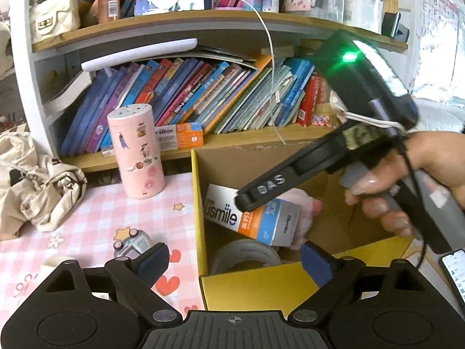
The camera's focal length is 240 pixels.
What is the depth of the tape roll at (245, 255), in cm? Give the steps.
True size ≈ 8.2 cm
Opposite edges: (213, 259), (275, 249)
Apparent size = sqrt((275 - 213)^2 + (259 - 249)^2) = 63 px
Depth = focal length * true size / apparent size = 240 * 8.2 / 63 = 31.2 cm
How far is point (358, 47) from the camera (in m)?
0.115
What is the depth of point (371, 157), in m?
0.158
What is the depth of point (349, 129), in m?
0.138
